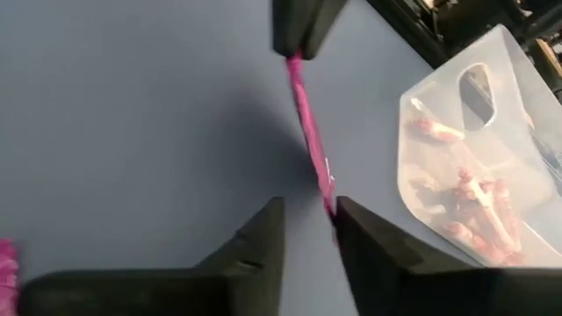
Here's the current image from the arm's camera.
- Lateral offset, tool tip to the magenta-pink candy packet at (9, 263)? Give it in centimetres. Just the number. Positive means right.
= -8
